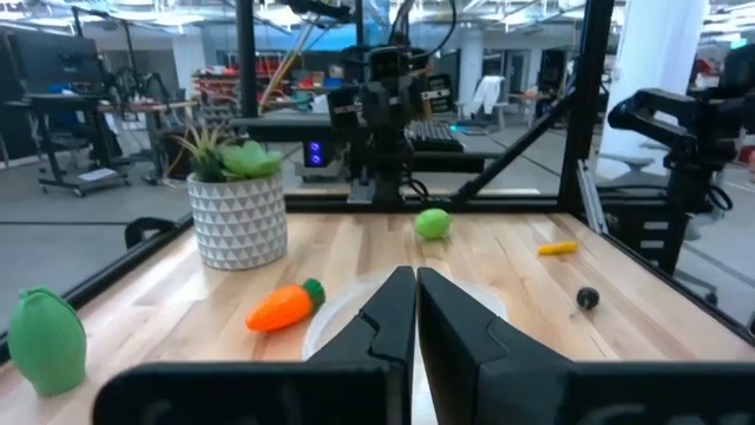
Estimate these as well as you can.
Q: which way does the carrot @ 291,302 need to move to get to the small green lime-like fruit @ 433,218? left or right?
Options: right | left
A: right
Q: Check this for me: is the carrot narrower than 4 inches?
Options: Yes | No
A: Yes
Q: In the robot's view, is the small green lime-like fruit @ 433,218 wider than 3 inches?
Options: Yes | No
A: No
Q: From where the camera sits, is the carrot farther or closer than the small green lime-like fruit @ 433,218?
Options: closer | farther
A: closer
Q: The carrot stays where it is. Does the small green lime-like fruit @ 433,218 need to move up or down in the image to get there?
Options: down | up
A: down
